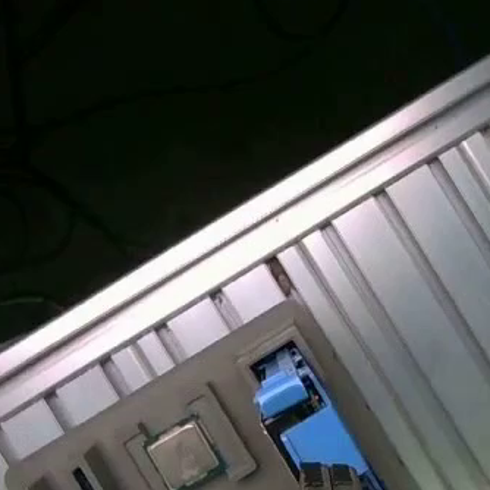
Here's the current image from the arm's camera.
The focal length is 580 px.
[request] Is the processor chip's width bigger than 20mm? Reply YES or NO.
[reply] YES
